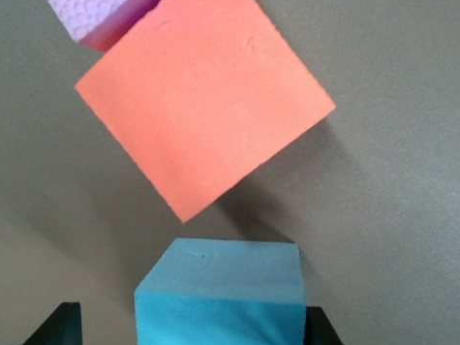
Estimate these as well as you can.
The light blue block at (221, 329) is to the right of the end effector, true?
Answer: yes
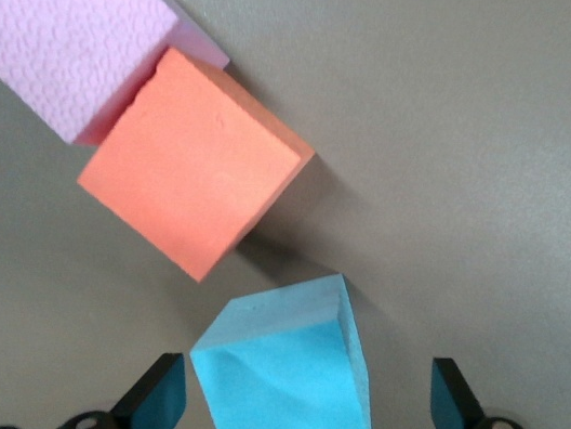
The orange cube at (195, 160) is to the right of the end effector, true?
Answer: no
